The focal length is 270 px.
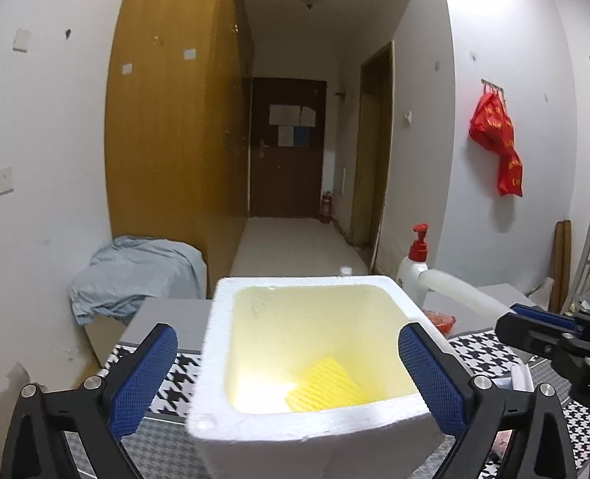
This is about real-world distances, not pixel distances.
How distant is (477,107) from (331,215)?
107.89 inches

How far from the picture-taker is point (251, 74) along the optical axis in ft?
10.408

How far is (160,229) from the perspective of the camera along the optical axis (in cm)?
131.6

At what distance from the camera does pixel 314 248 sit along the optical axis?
9.344 feet

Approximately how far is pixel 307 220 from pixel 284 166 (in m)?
0.838

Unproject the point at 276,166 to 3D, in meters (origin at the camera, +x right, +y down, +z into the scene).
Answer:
(-0.252, -1.030, 3.703)

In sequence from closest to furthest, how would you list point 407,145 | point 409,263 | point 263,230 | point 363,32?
point 409,263, point 407,145, point 363,32, point 263,230

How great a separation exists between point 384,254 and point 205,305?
1855 mm

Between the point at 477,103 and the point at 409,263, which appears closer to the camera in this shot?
the point at 409,263

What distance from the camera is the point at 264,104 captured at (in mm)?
3401

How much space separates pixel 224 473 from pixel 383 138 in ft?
8.165

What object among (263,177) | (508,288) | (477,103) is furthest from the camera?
(263,177)

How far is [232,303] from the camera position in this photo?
0.218 metres

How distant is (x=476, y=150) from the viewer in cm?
118.5

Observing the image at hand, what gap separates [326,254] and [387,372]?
2.474 m

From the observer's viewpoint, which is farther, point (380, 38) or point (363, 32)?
point (363, 32)

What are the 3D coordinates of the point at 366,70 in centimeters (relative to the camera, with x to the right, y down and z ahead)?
(73.8, -172.6, 228.6)

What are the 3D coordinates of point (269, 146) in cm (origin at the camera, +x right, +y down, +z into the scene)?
(-35.1, -130.3, 360.2)

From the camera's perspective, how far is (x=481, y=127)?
105.2 centimetres

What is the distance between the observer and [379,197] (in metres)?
2.372

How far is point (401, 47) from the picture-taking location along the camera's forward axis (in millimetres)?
1549

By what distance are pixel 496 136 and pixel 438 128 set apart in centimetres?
35.7

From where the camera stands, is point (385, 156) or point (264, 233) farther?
point (264, 233)
